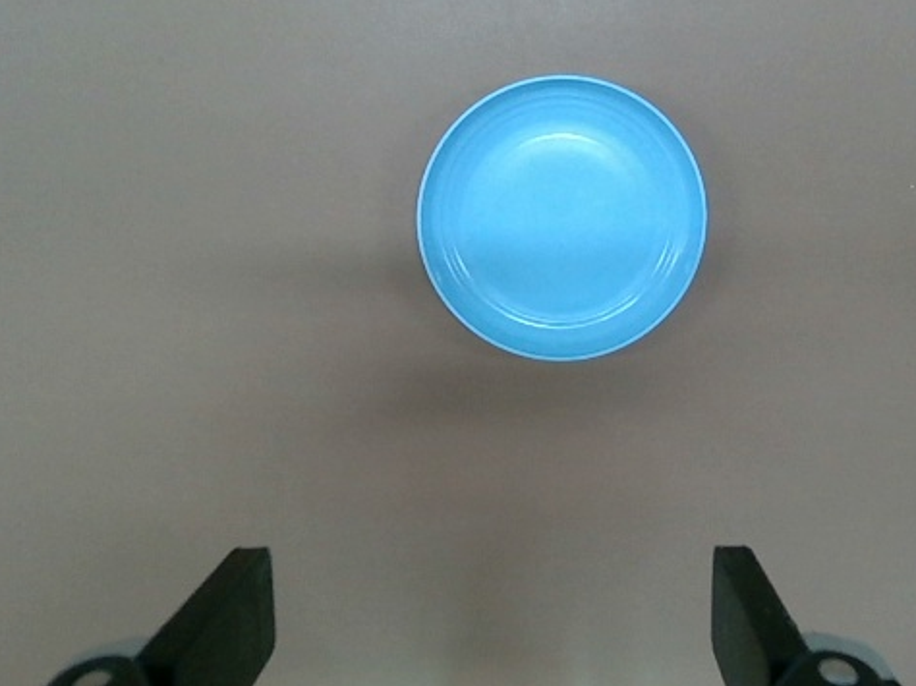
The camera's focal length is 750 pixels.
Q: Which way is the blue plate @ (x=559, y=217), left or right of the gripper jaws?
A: right
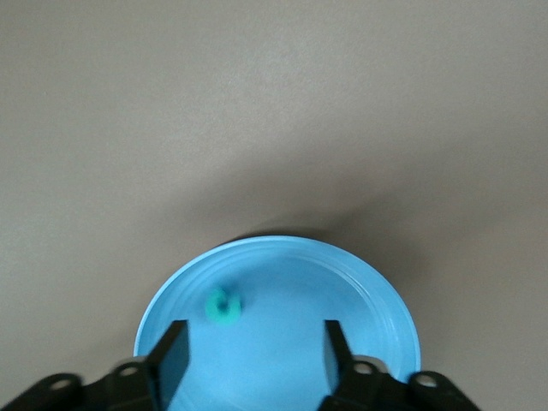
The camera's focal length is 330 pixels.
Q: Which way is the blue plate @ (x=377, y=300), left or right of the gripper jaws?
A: right
